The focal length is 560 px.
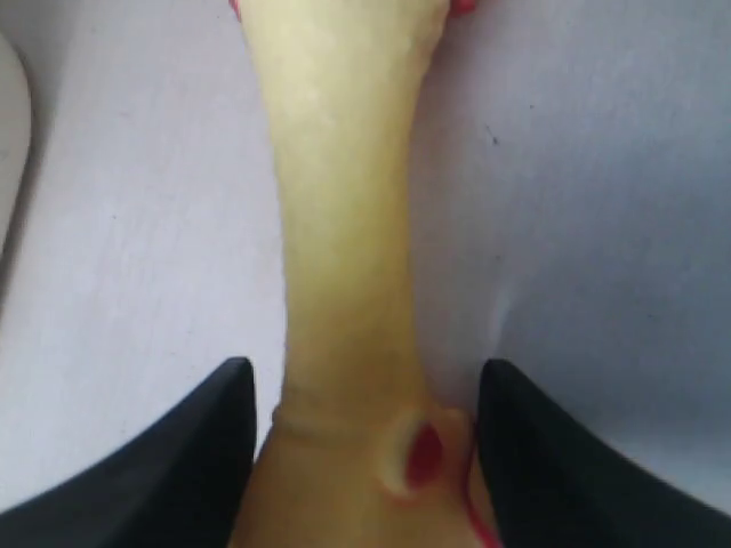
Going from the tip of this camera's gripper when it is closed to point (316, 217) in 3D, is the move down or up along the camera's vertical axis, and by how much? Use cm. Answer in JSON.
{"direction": "up", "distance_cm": 3.7}

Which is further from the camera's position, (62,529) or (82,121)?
(82,121)

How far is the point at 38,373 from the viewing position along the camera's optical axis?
0.585 feet

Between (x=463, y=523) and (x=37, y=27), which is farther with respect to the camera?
(x=37, y=27)

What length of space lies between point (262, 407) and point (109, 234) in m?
0.072

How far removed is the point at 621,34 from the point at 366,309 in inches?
3.20

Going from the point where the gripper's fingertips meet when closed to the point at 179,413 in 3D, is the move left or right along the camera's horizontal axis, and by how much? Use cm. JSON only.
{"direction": "left", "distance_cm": 3.1}

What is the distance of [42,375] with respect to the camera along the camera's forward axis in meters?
0.178

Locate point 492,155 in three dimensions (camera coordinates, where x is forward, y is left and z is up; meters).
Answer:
(0.129, -0.029, 0.021)

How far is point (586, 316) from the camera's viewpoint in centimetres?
11.9

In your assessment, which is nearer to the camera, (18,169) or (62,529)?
(62,529)

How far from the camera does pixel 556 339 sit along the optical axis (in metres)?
0.121

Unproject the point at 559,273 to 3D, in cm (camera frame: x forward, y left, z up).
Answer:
(12.2, -4.2, -0.5)

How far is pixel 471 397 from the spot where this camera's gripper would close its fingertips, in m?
0.024

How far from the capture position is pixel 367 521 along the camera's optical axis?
3.58 inches

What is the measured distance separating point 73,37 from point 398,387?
15.8 centimetres

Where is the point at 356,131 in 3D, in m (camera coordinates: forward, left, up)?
(0.094, 0.001, 0.020)

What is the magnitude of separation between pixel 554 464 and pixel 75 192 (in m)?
0.160

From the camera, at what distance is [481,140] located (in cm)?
13.0

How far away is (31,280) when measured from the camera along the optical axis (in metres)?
0.182

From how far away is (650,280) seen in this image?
0.115 metres

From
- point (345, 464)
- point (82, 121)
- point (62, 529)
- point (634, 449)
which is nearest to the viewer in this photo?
point (62, 529)

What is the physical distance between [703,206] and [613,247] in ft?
0.059

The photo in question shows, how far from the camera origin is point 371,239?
0.097 metres

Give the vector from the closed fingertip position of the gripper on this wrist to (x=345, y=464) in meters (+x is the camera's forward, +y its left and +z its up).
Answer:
(-0.026, 0.005, -0.004)

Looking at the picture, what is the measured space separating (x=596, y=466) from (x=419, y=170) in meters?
0.077

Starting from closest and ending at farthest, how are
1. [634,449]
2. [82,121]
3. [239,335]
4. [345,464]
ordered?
1. [345,464]
2. [634,449]
3. [239,335]
4. [82,121]
